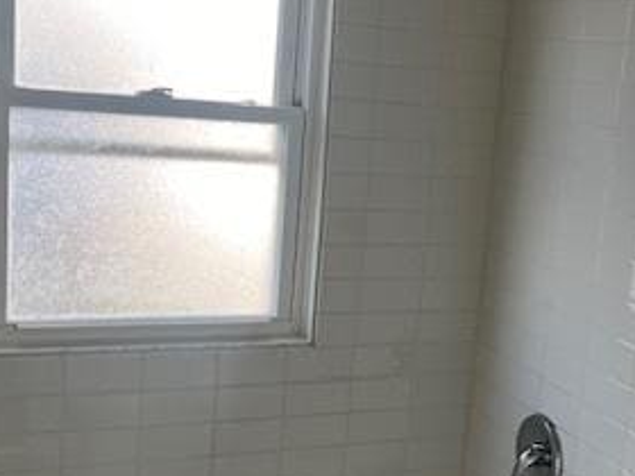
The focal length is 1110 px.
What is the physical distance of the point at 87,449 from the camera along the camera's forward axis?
2.62 m

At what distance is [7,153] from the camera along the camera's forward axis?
2481 mm

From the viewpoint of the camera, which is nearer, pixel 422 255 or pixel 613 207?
pixel 613 207

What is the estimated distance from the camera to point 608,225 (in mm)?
2362

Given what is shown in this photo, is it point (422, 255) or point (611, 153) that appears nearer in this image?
point (611, 153)

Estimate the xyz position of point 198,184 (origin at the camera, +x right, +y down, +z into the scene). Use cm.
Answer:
(-28, -12, 266)

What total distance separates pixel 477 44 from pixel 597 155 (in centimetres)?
50

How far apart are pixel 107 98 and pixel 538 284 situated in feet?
3.56

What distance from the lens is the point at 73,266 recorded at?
2.60 m

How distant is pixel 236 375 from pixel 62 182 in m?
0.61

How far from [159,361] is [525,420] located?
0.89m

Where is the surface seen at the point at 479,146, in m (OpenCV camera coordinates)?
(0.41, -0.23, 2.80)

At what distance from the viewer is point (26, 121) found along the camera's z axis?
8.22 ft

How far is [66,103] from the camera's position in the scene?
250cm

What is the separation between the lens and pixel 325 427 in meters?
2.81

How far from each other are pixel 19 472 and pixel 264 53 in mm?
1125

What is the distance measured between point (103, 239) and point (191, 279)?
0.24 meters

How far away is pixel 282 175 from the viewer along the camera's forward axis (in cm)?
271

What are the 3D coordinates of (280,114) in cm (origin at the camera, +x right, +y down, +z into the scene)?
(-9, -29, 266)

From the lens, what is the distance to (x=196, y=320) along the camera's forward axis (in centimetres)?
271
